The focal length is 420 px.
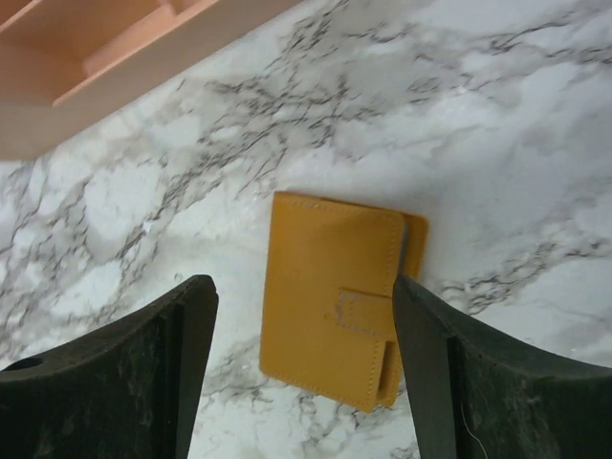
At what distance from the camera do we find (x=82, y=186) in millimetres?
270

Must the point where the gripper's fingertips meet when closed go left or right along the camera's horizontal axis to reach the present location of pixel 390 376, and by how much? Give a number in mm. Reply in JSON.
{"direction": "right", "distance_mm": 44}

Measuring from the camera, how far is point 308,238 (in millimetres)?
208

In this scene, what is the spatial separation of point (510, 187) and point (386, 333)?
0.295 ft

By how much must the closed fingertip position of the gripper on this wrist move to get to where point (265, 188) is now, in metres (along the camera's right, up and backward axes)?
(-0.021, 0.042, -0.081)

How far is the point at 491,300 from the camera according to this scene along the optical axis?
204 mm

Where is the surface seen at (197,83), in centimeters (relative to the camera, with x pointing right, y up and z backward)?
(-6.0, 8.1, -23.1)

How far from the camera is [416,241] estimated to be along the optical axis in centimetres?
20.1

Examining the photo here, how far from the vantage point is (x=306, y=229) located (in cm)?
20.8

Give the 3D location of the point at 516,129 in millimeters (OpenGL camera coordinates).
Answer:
(96, 46, -186)

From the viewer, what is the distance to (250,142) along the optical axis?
228 mm

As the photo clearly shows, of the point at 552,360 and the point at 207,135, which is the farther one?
the point at 207,135

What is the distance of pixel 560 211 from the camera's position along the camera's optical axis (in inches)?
7.35

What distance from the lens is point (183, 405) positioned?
11.3 cm

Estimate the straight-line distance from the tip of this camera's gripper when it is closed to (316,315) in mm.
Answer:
67

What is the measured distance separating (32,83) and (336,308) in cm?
18.4

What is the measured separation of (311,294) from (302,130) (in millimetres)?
85

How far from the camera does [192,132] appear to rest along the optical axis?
237 millimetres

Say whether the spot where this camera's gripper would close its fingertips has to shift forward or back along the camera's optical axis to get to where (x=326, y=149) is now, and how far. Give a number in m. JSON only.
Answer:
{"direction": "forward", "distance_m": 0.066}

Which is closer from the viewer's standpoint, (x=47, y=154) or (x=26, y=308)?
(x=47, y=154)

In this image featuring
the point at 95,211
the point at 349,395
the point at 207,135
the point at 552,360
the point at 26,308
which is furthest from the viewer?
the point at 26,308

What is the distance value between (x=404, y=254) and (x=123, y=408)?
14.5cm

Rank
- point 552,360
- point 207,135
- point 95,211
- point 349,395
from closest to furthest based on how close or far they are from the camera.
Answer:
point 552,360, point 349,395, point 207,135, point 95,211

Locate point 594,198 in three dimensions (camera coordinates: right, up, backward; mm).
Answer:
(130, 14, -181)

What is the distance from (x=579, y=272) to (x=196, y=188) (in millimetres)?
204

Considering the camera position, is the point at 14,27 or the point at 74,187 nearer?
the point at 14,27

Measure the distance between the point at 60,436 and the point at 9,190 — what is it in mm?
290
